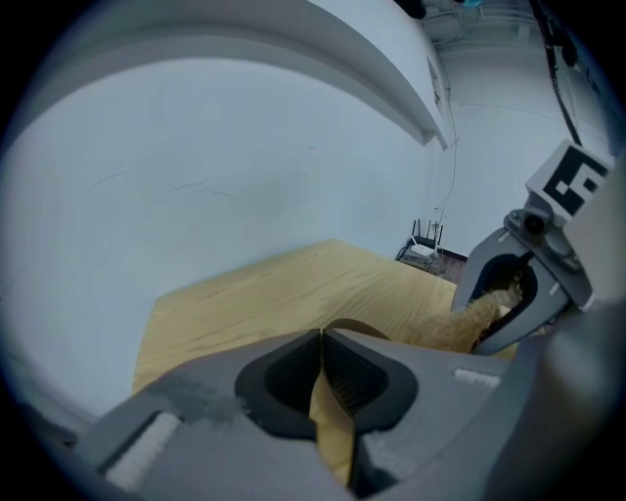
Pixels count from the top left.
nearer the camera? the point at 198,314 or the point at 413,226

point at 198,314

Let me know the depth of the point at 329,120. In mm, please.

393

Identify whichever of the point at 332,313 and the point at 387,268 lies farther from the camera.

point at 387,268

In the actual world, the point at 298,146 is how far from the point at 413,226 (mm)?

1096

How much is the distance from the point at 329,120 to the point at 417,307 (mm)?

574

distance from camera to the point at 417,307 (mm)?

217

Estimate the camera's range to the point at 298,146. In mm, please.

371

